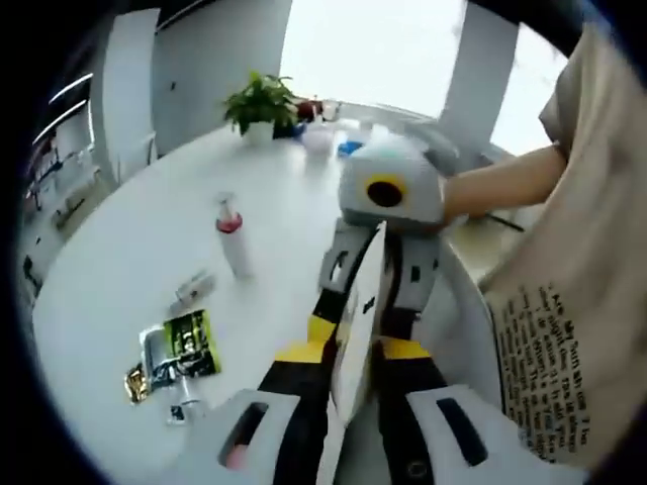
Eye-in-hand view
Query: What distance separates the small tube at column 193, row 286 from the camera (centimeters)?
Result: 30.3
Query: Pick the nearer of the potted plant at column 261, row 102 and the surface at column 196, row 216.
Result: surface at column 196, row 216
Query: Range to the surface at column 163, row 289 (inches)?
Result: 12.1
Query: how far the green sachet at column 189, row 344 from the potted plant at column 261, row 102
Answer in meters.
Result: 0.928
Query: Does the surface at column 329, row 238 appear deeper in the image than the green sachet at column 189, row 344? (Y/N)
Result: Y.
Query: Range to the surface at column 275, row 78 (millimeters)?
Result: 730
